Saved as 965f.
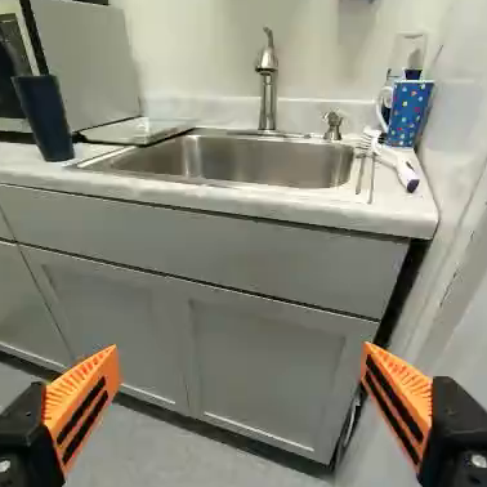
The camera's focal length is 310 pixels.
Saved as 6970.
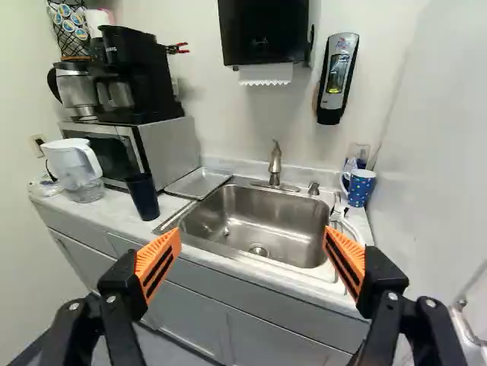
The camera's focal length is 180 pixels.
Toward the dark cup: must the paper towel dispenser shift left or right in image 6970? left
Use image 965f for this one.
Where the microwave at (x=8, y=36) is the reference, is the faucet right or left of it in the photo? right
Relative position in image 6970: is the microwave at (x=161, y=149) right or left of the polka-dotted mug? left
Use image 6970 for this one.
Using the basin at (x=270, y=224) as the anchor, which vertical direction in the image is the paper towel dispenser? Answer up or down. up
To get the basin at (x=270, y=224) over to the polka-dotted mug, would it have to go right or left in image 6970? right
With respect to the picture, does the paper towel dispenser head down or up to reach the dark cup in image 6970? down
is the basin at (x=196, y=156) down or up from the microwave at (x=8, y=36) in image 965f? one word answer down
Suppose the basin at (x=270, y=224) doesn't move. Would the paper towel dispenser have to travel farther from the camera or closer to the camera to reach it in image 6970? farther
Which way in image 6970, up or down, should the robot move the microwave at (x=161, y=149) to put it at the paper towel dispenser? up
